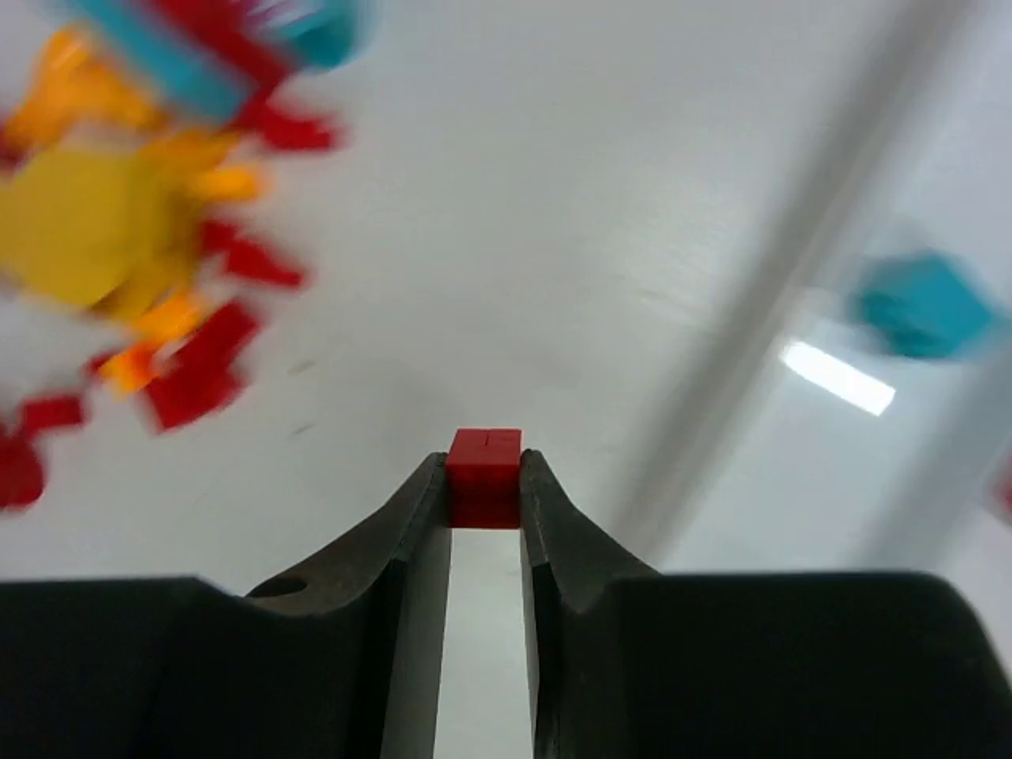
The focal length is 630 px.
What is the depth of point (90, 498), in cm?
27.8
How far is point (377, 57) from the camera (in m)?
0.244
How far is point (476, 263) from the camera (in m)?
0.248
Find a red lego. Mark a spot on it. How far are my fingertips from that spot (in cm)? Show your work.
Where the fingertips would meet: at (487, 465), depth ≈ 14.9 cm
Red lego: at (483, 462), depth ≈ 13.1 cm
Ahead = object depth − fingertip depth = 13.1 − 14.9 = -1.8 cm
Right of the fingertips ≈ 0.0 cm
Down from the fingertips ≈ -0.3 cm
Straight-line distance = √(ahead² + right² + down²) = √((-1.8)² + 0.0² + (-0.3)²) = 1.8 cm
